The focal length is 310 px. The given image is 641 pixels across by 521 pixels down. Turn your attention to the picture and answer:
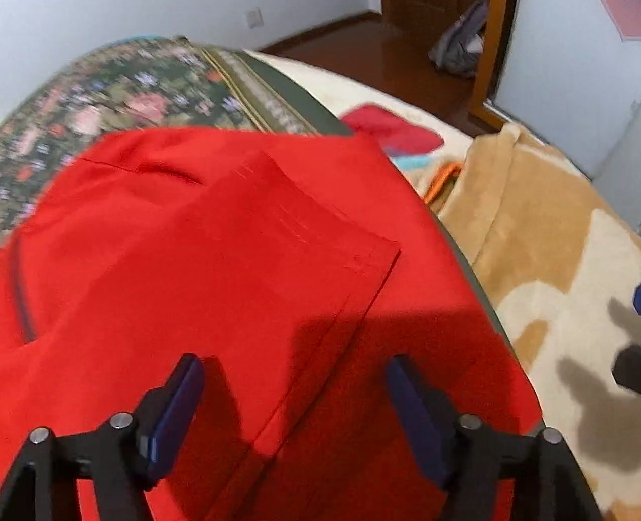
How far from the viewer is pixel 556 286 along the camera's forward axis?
139 mm

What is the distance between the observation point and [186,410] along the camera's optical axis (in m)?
0.083

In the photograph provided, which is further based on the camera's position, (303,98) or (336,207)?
(303,98)

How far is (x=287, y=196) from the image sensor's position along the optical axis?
16.1 centimetres

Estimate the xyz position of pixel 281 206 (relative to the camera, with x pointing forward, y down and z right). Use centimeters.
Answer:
(15.7, -2.8, -2.0)

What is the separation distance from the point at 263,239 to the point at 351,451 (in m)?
0.102

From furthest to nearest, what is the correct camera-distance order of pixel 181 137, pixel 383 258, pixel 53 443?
1. pixel 181 137
2. pixel 383 258
3. pixel 53 443

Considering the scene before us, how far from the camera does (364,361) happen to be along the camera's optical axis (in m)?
0.117

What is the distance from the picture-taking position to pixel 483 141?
0.613 ft

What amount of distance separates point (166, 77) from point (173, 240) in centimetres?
28.3

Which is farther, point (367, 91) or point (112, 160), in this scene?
point (367, 91)

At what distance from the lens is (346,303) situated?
0.130m

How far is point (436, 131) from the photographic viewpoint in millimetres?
272

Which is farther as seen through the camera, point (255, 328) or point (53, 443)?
point (255, 328)

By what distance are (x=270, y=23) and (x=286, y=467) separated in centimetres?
169.2

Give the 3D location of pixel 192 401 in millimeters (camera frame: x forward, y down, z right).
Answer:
(90, 48, -43)

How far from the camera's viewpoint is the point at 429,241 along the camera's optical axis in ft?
0.483

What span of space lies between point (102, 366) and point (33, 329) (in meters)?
0.075

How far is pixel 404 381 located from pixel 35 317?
0.662 ft

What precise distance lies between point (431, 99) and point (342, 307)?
1.209m

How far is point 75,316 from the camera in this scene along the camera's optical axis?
0.386 feet

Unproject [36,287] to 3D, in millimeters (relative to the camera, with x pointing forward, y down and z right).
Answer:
(130, 14, -177)

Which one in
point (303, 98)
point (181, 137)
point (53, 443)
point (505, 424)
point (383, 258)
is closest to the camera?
point (53, 443)
